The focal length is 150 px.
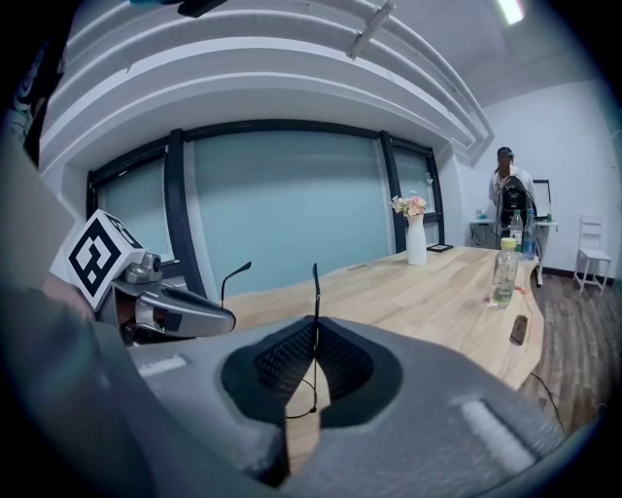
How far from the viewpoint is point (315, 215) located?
1080 mm

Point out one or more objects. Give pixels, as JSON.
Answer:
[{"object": "person", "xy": [504, 168]}, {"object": "clear bottle", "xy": [504, 270]}]

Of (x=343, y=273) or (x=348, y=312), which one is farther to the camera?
(x=343, y=273)

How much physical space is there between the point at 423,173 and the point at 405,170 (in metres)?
0.386

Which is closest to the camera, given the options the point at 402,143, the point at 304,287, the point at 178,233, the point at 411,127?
the point at 304,287

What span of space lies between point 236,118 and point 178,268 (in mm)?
1056

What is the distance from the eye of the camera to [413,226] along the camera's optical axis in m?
0.609

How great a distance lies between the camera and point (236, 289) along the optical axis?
95.0 cm

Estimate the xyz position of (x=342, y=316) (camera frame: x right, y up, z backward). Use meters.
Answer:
(0.082, -0.200, -0.386)

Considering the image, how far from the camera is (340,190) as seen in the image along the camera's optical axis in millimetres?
1131

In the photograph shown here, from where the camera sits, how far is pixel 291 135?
0.962 m

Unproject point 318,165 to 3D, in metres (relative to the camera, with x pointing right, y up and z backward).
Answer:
(0.038, 0.613, -1.054)

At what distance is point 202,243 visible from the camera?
0.850 m

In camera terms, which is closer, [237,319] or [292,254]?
[237,319]

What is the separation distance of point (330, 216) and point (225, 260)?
82.4cm

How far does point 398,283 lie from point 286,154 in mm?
1070

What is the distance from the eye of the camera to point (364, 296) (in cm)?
47.0

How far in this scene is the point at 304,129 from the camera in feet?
3.165
